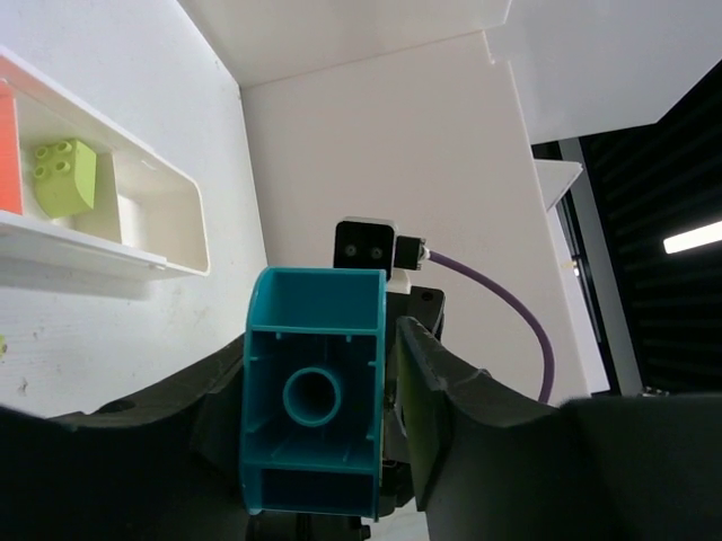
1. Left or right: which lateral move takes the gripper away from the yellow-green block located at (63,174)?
right
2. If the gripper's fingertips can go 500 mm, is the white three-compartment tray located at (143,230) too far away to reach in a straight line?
no
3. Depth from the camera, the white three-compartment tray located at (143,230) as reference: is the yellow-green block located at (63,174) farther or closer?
closer
